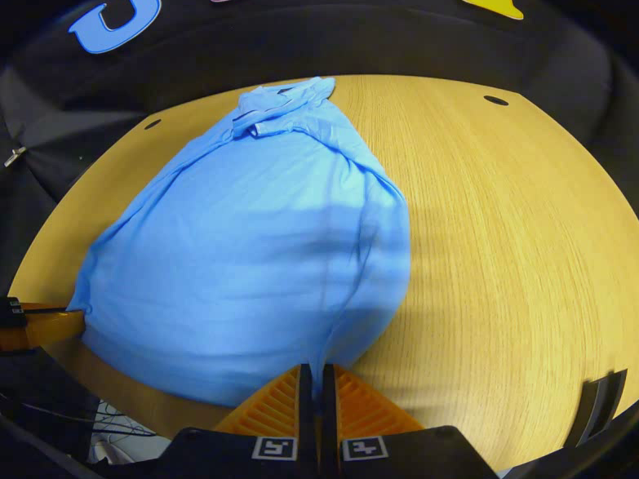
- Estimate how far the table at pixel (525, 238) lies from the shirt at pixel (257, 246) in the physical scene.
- 22.6 centimetres.
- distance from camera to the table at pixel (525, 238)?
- 17.3 centimetres.
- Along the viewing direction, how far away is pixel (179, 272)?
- 19.2 centimetres.
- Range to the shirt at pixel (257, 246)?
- 20.0 centimetres.
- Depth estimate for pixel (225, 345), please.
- 15.1 centimetres.
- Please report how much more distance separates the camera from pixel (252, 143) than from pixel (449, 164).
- 6.9 centimetres.
